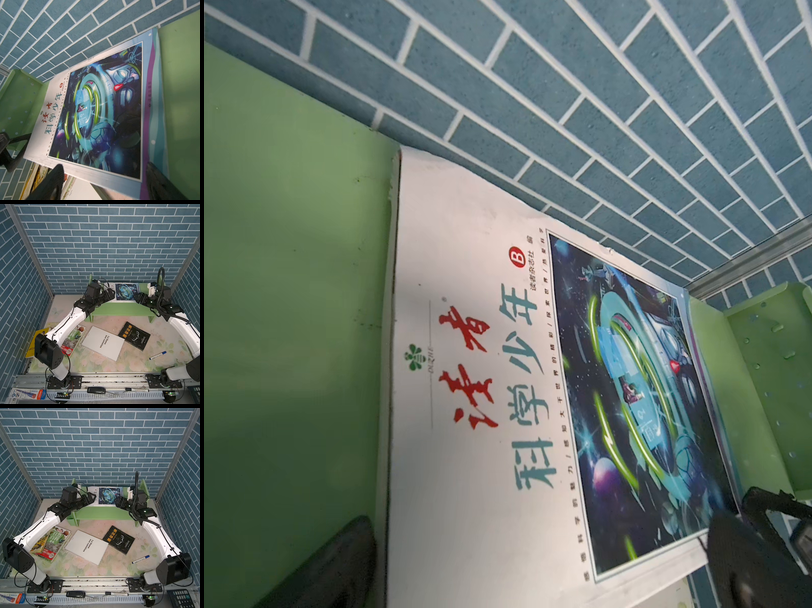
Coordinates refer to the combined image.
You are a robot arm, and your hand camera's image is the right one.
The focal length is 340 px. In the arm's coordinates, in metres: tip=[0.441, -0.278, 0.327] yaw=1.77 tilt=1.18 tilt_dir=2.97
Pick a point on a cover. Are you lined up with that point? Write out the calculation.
Cover: pixel (488, 369)
Going straight down, the gripper lands at: (482, 538)
Offset right in the picture: about -0.004 m
Offset up in the picture: about 0.056 m
Picture right, in the arm's axes = (cos(yaw), sin(yaw)) = (cos(1.77), sin(1.77)) = (-0.198, 0.980)
Picture up, in the arm's axes = (-sin(yaw), cos(yaw)) = (-0.980, -0.198)
Move = offset right * picture right + offset up * picture up = -0.004 * (-0.198, 0.980) + 0.056 * (-0.980, -0.198) = (-0.054, -0.015) m
New position = tip + move = (0.441, -0.278) + (-0.054, -0.015) = (0.387, -0.293) m
Distance to move = sqrt((-0.054)^2 + (-0.015)^2) = 0.056 m
Lined up (within 0.02 m)? 0.056 >= 0.02, so no
